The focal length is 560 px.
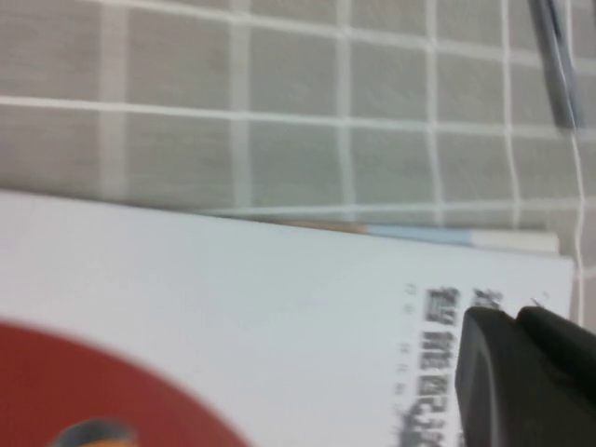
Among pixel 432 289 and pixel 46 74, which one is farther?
pixel 432 289

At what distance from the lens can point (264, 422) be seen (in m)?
0.217

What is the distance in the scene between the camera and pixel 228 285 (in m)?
0.213

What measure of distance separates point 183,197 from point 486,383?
5.54 inches

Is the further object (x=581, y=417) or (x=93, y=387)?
(x=93, y=387)

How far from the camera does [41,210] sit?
186mm

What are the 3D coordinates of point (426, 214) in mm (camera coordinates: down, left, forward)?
(-7, -61, 258)

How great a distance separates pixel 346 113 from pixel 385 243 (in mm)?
59

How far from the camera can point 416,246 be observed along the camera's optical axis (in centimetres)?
25.1

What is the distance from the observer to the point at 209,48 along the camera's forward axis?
220mm

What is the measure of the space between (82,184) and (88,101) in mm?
30

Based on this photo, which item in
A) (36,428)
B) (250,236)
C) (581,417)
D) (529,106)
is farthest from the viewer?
(529,106)

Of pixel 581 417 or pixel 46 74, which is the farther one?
pixel 46 74

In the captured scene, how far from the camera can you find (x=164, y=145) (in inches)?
8.23

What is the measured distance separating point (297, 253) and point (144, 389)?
0.076 metres

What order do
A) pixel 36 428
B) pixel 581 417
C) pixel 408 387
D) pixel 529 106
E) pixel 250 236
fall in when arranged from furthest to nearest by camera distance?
pixel 529 106, pixel 408 387, pixel 250 236, pixel 36 428, pixel 581 417

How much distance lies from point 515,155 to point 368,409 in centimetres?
14.5

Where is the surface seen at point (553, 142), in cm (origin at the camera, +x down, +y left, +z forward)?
(-4.6, -13.5, 29.5)

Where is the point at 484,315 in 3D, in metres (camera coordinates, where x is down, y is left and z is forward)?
(0.016, -0.037, 0.109)

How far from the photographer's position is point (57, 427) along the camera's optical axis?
0.605 ft

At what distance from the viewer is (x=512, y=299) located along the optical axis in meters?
0.274

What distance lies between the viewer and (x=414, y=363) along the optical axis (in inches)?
9.77

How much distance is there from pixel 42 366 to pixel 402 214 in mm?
156
